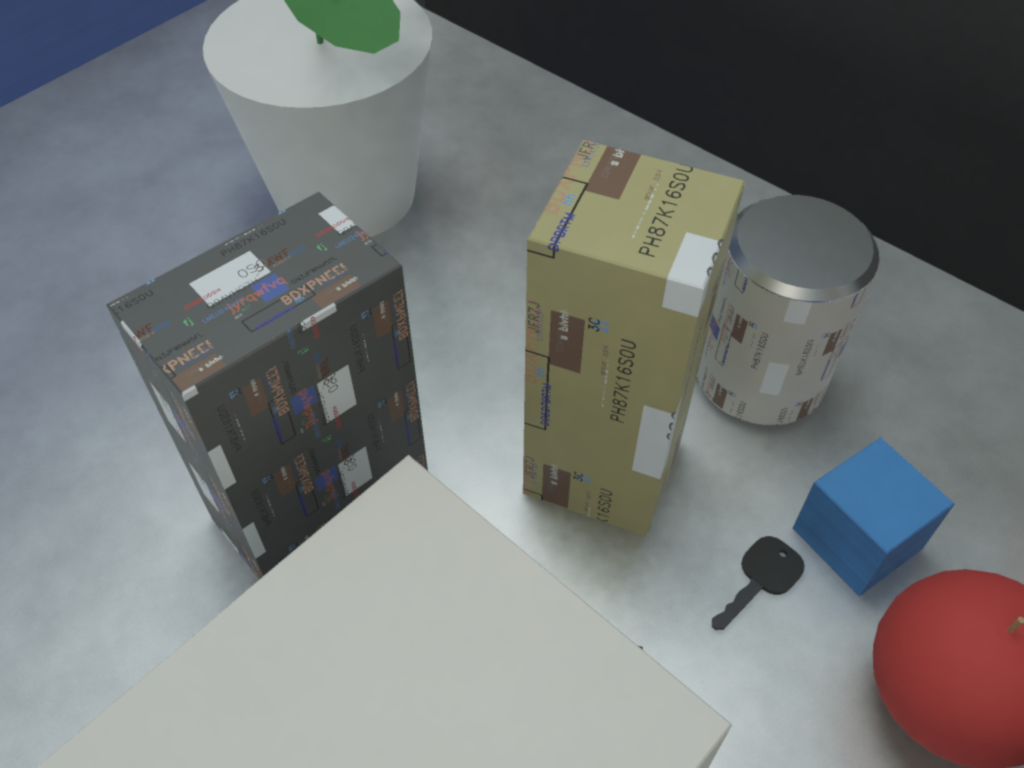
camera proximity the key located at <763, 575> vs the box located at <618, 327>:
box
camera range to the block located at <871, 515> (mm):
452
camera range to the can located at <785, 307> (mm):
462
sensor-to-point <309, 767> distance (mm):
340
